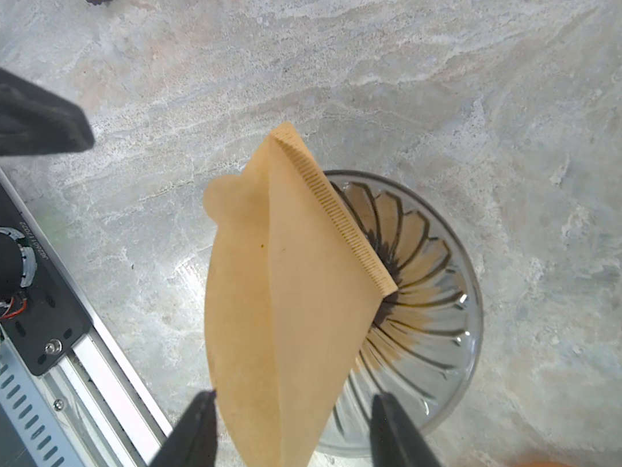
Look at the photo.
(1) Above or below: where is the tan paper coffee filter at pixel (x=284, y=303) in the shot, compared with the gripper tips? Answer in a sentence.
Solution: The tan paper coffee filter at pixel (x=284, y=303) appears above the gripper tips in the shot.
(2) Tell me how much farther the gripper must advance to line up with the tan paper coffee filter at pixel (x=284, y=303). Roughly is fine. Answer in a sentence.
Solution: The tan paper coffee filter at pixel (x=284, y=303) lies ahead of the gripper tips, along the gripper axis, by 0.04 meters.
